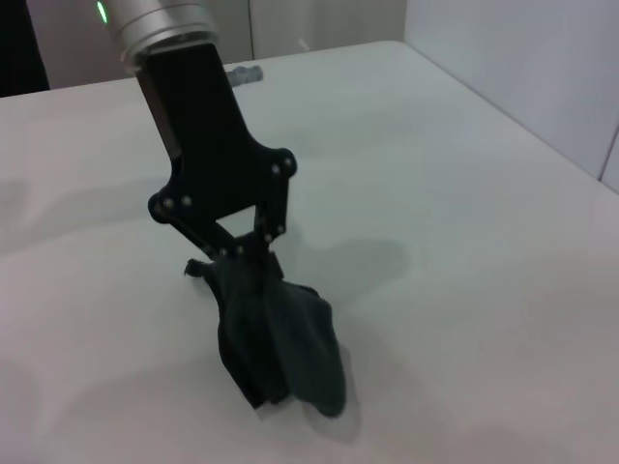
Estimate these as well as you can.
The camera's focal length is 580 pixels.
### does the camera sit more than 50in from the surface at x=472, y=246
no

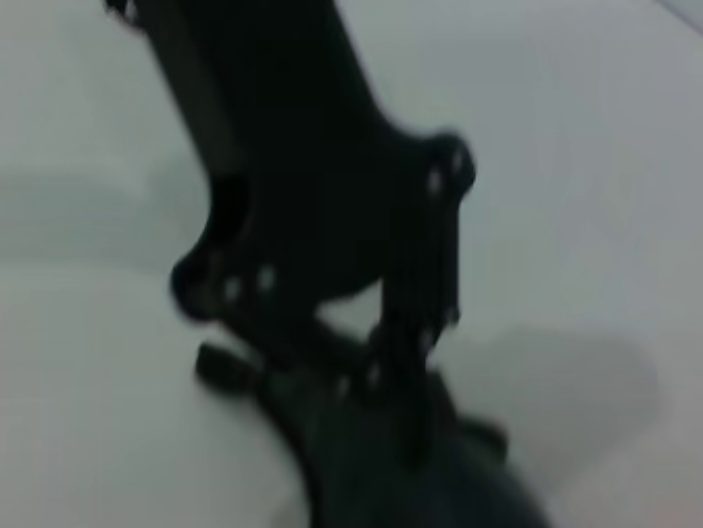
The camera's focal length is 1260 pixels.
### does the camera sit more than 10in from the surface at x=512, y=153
yes

